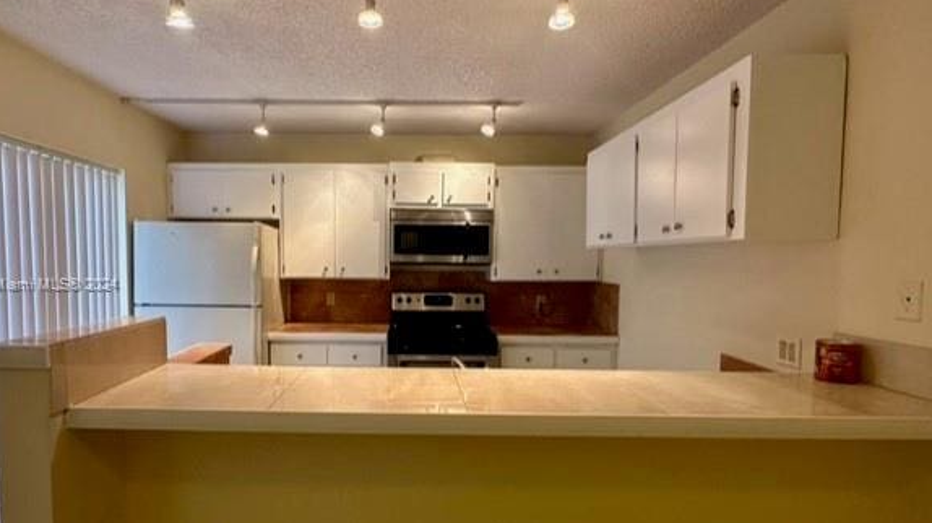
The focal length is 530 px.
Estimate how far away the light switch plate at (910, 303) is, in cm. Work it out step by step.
Edges: (913, 280), (908, 321)
Real span: about 11.4 cm
Span in the image = sqrt((913 - 908)^2 + (321 - 280)^2) = 41 px
Depth = focal length * real span / span in the image = 530 * 11.4 / 41 = 147.4 cm
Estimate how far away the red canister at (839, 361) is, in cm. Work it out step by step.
Edges: (814, 361), (864, 361)
Real span: about 15.1 cm
Span in the image = 864 - 814 = 50 px
Depth = focal length * real span / span in the image = 530 * 15.1 / 50 = 160.1 cm
